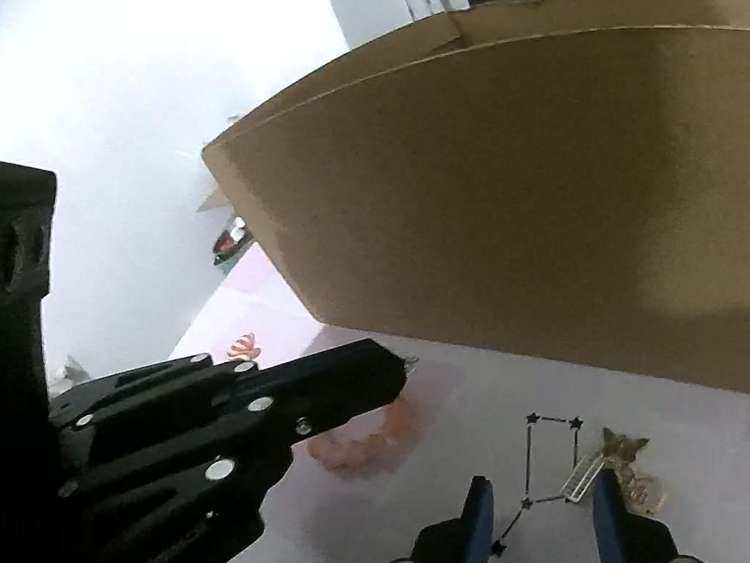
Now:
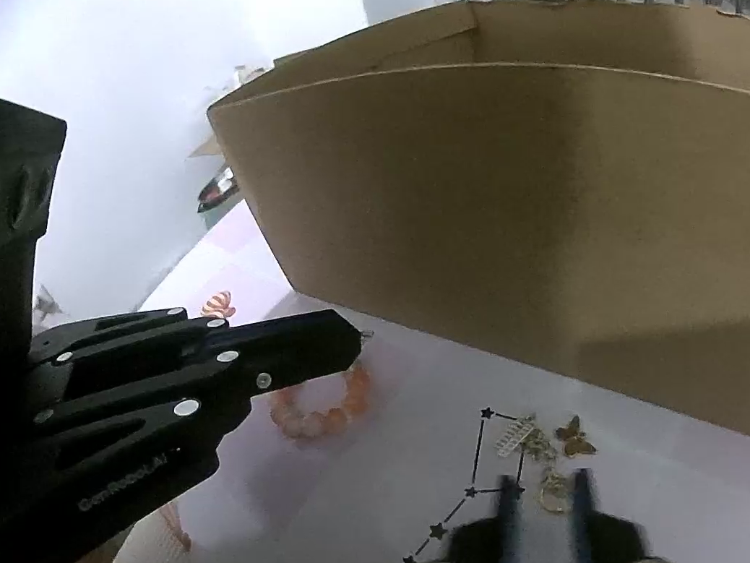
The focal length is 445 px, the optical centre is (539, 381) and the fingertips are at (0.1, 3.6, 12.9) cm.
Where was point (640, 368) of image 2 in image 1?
[694, 351]
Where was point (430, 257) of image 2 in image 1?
[452, 266]
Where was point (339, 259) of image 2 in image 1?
[364, 281]
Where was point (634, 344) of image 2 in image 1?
[683, 324]
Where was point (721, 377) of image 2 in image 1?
out of view
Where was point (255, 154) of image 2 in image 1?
[257, 185]
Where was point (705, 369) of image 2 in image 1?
out of view
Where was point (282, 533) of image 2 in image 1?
out of view
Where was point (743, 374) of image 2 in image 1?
out of view
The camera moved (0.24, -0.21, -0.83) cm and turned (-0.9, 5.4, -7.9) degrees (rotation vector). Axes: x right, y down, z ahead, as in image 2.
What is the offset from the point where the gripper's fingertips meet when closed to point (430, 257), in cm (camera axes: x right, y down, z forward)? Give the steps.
Same point in image 1: (452, 266)
Lens distortion: small
Without the rotation = (452, 266) rotated by (0.9, -5.4, 7.9) degrees = (425, 242)
Disparity in y = 242 − 257 = -15 px
Pixels from centre = 242 − 381 = -139 px
Depth = (focal length × move down − pixels from centre × move ahead) / disparity = (445 × (-0.21) − (-139) × (-0.83)) / (-15) = (-93.45 − 115.37) / (-15) = -208.82 / (-15) = 13.9 cm
Right of the camera ≈ -3.6 cm
Down from the camera ≈ -4.1 cm
From the fingertips = (right, down, depth) − fingertips = (-3.6, -4.1, 13.9) − (0.1, 3.6, 12.9) = (-3.7, -7.7, 1.0) cm
Is that point where the fingertips would close? no
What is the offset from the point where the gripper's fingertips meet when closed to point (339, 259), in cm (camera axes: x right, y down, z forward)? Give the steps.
Same point in image 1: (364, 281)
Lens distortion: too large to triangulate
Depth by eye ≈ 16.8 cm
Right of the camera ≈ -8.4 cm
Down from the camera ≈ -5.1 cm
From the fingertips = (right, down, depth) − fingertips = (-8.4, -5.1, 16.8) − (0.1, 3.6, 12.9) = (-8.5, -8.7, 3.9) cm
Is that point where the fingertips would close? no
